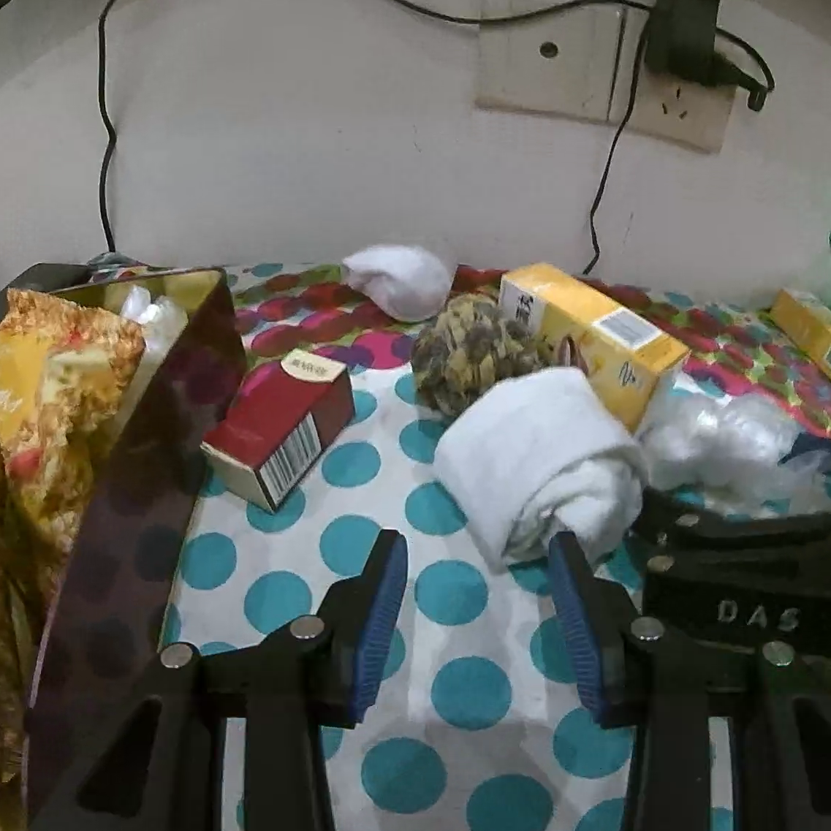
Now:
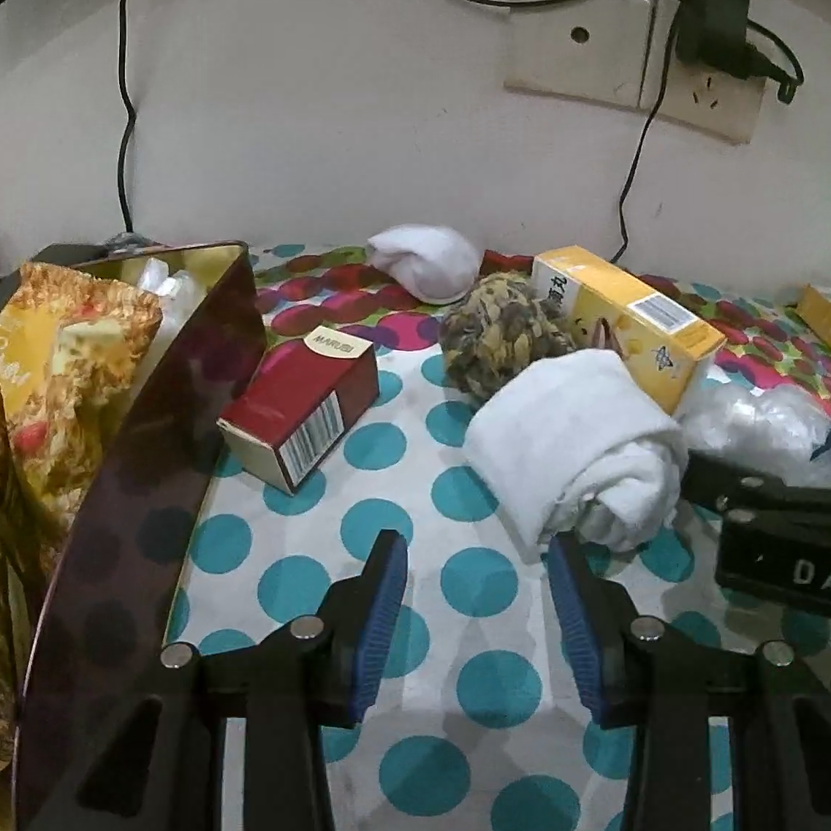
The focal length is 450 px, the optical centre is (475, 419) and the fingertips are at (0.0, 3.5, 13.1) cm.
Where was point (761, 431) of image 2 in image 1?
[725, 442]
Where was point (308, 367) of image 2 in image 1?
[285, 390]
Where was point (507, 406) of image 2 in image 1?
[473, 426]
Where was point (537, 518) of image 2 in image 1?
[500, 533]
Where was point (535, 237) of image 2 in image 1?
[508, 251]
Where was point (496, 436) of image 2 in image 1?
[463, 455]
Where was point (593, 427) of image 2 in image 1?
[552, 447]
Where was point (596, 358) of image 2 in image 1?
[559, 377]
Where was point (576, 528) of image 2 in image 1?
[539, 541]
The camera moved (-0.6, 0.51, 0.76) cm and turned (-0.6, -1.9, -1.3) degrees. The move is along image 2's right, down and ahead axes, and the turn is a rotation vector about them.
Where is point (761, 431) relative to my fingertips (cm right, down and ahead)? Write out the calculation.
Same point in image 1: (725, 442)
Lens distortion: too large to triangulate
Depth by eye ~ 14.7 cm
Right of the camera ~ 11.0 cm
Down from the camera ~ 0.5 cm
From the fingertips = (right, down, depth) - fingertips = (11.0, 0.5, 14.7) - (0.0, 3.5, 13.1) = (11.0, -3.0, 1.6) cm
If I closed now, would that point be between the fingertips? no
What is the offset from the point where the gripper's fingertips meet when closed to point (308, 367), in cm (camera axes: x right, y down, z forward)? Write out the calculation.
Same point in image 1: (285, 390)
Lens distortion: too large to triangulate
Depth by eye ~ 15.8 cm
Right of the camera ~ -6.2 cm
Down from the camera ~ -1.9 cm
From the fingertips = (right, down, depth) - fingertips = (-6.2, -1.9, 15.8) - (0.0, 3.5, 13.1) = (-6.2, -5.4, 2.7) cm
If I closed now, would that point be between the fingertips? no
